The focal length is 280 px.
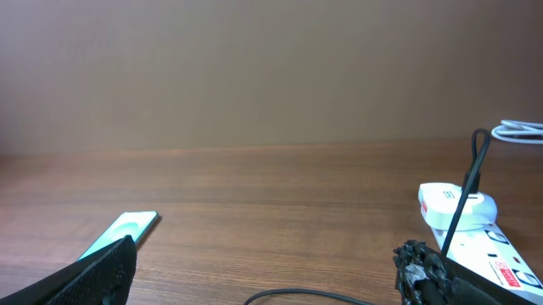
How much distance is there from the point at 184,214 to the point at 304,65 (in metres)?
0.366

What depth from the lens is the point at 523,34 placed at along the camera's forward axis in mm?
470

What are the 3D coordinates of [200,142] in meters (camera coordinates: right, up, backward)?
(-0.170, 0.022, -0.687)

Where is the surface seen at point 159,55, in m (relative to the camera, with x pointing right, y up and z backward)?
(-0.243, 0.213, -0.606)

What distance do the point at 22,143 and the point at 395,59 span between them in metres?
1.022

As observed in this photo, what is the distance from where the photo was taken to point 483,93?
0.523 meters

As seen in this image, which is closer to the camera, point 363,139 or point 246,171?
point 246,171

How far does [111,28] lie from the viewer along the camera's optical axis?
598 millimetres

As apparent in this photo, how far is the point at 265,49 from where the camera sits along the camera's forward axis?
0.558 metres

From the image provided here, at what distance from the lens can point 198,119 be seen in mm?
659

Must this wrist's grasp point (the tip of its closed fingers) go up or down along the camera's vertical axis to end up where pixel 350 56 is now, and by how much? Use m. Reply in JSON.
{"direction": "up", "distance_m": 0.221}

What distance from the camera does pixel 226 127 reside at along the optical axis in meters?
0.655

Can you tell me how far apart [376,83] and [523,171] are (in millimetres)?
278

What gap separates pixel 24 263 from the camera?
38.2 cm

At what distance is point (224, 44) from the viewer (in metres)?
0.569

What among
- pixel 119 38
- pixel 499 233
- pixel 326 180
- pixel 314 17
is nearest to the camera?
pixel 499 233

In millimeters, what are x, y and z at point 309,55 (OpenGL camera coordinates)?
(81, 192, -548)

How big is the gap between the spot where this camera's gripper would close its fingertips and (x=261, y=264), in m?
0.253

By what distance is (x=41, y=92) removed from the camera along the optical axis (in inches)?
28.02

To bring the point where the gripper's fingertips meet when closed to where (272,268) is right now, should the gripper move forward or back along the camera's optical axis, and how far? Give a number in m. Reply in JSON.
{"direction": "forward", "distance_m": 0.225}

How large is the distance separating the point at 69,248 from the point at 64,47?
495 mm

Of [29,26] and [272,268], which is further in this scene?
[29,26]

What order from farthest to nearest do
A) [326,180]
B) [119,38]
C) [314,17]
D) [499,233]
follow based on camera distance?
[119,38], [314,17], [326,180], [499,233]

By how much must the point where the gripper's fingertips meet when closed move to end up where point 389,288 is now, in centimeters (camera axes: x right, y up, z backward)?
(12.3, -10.5, -18.3)

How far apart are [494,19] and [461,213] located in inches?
15.09

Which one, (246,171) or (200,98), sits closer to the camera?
(246,171)

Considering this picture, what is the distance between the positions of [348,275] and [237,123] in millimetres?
433
